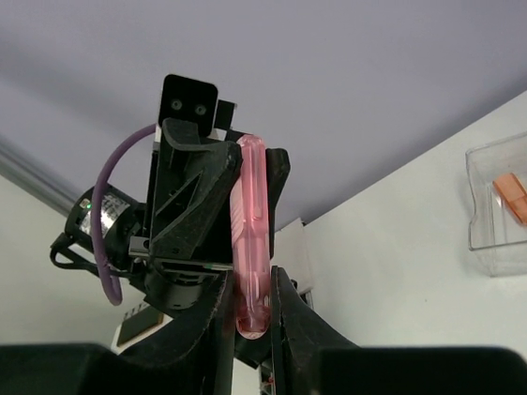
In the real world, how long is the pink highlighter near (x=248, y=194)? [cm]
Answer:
I'd guess 8.6 centimeters.
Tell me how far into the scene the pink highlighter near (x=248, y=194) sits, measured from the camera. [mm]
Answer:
Estimated at 154 millimeters.
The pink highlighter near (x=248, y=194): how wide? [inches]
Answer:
roughly 0.6 inches
